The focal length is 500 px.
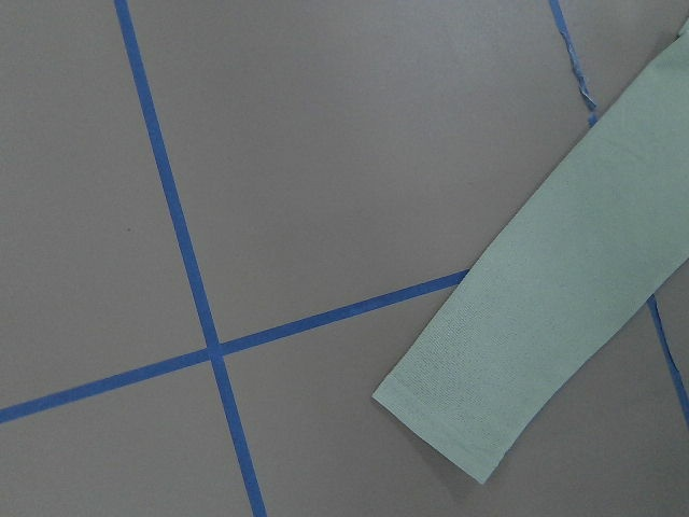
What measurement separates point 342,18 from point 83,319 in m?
0.341

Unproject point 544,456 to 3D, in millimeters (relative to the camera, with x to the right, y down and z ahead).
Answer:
(177, 173, 445)

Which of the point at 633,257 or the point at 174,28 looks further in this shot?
the point at 633,257

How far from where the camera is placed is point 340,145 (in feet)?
1.453

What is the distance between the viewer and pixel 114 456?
1.265 ft

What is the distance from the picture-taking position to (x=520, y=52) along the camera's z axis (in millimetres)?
484

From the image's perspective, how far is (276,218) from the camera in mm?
427

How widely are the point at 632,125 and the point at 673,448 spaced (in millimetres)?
313

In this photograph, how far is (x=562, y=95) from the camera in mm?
487

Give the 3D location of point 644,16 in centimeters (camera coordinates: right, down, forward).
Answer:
(30.9, -25.3, 51.4)

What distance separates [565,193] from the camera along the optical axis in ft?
1.557

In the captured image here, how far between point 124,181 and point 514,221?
0.341 meters

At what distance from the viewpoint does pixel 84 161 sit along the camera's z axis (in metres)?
0.405

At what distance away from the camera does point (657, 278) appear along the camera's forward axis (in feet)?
1.578

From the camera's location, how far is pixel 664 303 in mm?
481

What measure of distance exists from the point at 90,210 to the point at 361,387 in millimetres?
264

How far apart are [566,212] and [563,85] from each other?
4.99 inches

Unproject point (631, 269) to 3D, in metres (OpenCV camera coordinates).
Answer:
(0.273, 0.008, 0.477)

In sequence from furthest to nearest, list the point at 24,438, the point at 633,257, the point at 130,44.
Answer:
1. the point at 633,257
2. the point at 130,44
3. the point at 24,438

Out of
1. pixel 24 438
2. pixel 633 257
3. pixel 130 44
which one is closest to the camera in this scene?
pixel 24 438

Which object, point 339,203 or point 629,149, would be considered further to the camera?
point 629,149

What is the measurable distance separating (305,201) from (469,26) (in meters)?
0.236
